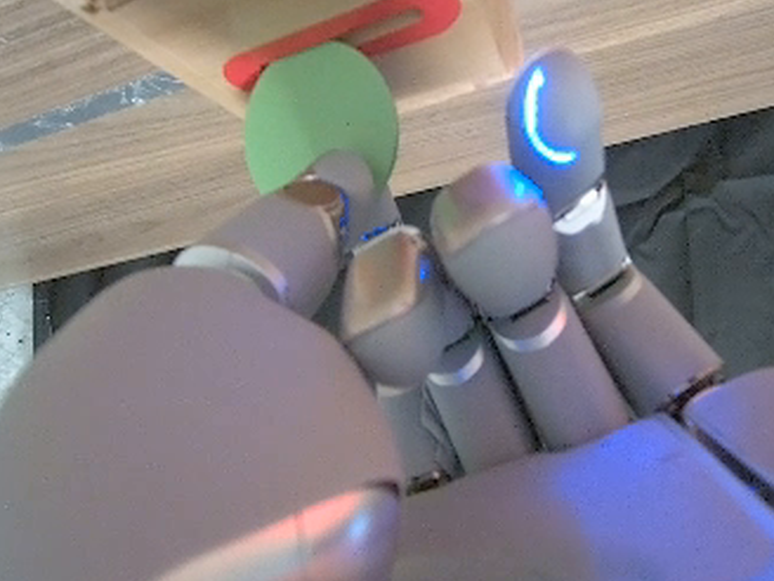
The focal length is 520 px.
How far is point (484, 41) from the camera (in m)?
0.15
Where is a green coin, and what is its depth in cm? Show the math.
Pixel: (319, 100)
Edges: (245, 121), (394, 112)
Span in the image = √((394 - 245)² + (121 - 112)²) = 149 px
Real span ≈ 3.9 cm
Distance = focal length · real span / span in the image = 520 · 3.9 / 149 = 13.6 cm
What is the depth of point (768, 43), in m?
0.36
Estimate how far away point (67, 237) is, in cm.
49.3
